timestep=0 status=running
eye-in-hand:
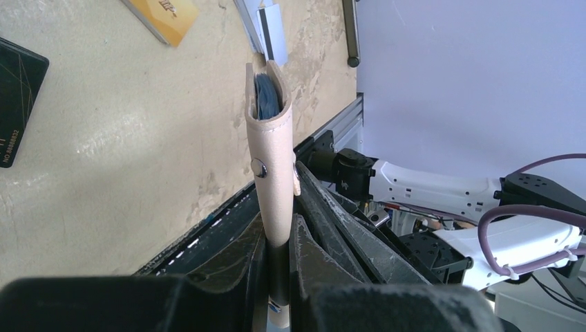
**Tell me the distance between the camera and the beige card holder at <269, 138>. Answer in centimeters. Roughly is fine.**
9 cm.

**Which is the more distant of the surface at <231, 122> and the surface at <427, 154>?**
The surface at <427, 154>.

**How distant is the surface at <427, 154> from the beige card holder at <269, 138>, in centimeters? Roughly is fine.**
79 cm.

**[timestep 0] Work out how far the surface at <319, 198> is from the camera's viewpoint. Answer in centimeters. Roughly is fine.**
16 cm.

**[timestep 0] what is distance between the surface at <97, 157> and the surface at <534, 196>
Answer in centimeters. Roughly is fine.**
52 cm.

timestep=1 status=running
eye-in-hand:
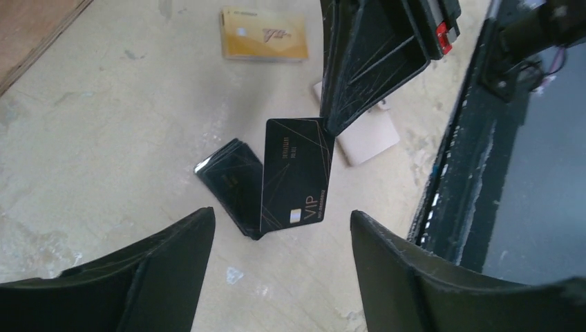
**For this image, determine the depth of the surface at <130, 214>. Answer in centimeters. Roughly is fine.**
27 cm.

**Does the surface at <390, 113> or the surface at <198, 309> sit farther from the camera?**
The surface at <390, 113>.

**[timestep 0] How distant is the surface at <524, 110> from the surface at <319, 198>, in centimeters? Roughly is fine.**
67 cm.

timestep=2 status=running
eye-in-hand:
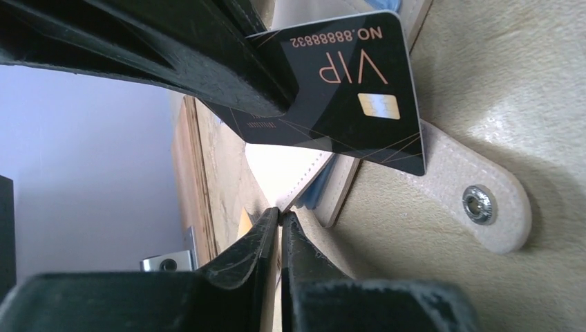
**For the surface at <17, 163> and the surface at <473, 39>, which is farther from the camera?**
The surface at <17, 163>.

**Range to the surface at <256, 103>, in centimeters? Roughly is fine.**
10 cm.

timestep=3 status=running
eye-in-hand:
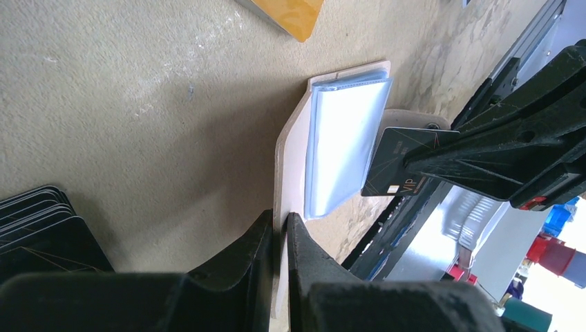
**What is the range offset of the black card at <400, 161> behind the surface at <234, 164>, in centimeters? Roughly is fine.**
8 cm.

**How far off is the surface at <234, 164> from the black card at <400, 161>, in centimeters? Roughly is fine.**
14 cm.

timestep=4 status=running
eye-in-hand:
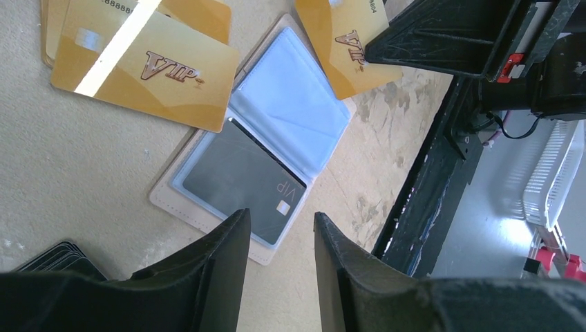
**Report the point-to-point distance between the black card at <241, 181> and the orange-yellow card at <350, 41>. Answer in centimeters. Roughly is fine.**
13 cm.

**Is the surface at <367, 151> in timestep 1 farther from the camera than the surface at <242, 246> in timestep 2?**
Yes.

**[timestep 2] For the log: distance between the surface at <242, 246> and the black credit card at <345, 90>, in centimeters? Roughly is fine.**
6 cm.

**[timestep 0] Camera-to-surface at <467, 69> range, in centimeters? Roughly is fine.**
65 cm.

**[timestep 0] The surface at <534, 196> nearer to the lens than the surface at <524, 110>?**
Yes.

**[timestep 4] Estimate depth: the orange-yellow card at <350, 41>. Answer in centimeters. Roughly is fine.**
21 cm.

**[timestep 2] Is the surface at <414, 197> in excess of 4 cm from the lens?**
Yes.

